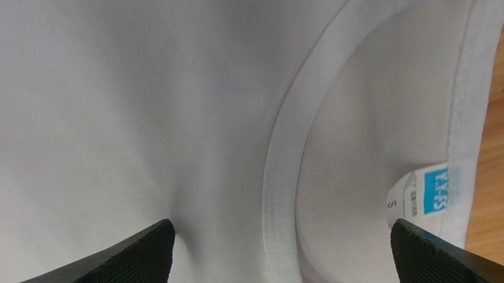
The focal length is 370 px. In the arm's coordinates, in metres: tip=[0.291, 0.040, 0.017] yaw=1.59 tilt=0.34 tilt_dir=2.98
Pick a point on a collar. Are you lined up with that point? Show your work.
Collar: at (285, 184)
Spot straight below the gripper: (283, 213)
Gap right in the image ≈ 0.001 m
Gap up in the image ≈ 0.015 m
Image right, in the arm's axes = (cos(yaw), sin(yaw)) = (cos(1.59), sin(1.59)) = (-0.019, 1.000)
Image up, in the arm's axes = (-sin(yaw), cos(yaw)) = (-1.000, -0.019)
Move = gap right × image right + gap up × image up = 0.001 × (-0.019, 1.000) + 0.015 × (-1.000, -0.019) = (-0.015, 0.001) m
Target = tip + move = (0.291, 0.040) + (-0.015, 0.001) = (0.276, 0.041) m
Length of the move = √((-0.015)² + 0.001²) = 0.015 m
Lined up (within 0.02 m)? 0.015 < 0.02, so yes
